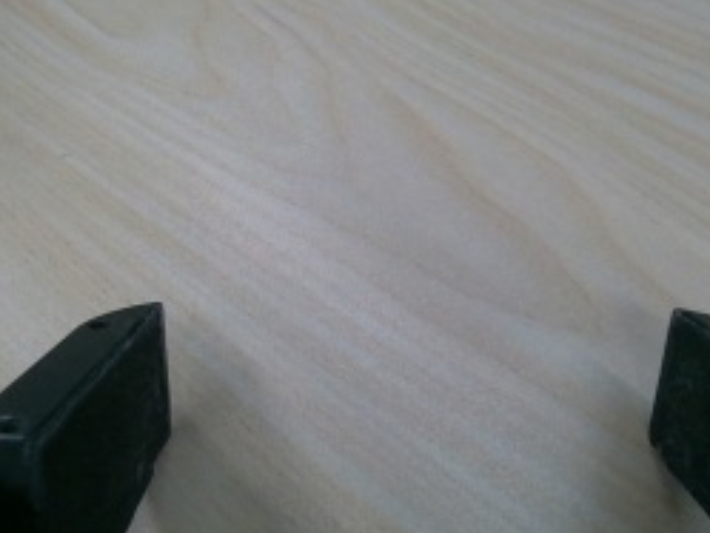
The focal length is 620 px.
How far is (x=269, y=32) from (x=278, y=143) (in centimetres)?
3.6

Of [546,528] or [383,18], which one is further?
[383,18]

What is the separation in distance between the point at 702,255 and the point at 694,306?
12 millimetres

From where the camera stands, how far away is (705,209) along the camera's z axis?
0.127 metres

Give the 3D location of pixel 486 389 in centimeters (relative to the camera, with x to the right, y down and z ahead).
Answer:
(2.2, 2.1, 10.6)

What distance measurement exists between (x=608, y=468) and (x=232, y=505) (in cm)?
6.1

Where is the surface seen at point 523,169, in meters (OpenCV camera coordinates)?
(0.035, -0.020, 0.131)

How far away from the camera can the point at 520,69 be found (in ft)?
0.483

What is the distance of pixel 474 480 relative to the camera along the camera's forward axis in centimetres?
9.8

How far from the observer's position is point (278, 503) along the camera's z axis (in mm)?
96

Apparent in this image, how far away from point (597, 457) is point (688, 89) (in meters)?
0.092

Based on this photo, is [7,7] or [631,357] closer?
[631,357]

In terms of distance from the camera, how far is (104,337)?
2.93 inches

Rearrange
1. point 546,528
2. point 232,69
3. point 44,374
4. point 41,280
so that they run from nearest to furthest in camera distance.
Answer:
1. point 44,374
2. point 546,528
3. point 41,280
4. point 232,69

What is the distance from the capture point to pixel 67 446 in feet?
0.195

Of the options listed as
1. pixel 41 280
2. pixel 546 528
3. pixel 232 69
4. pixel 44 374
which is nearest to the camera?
pixel 44 374

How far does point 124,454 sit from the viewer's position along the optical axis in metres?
0.072

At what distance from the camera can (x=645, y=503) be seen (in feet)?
0.316

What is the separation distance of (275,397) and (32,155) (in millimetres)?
76

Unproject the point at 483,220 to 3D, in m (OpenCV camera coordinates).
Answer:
(0.025, -0.009, 0.124)

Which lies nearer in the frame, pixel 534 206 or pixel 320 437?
pixel 320 437

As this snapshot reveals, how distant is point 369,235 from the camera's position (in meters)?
0.122
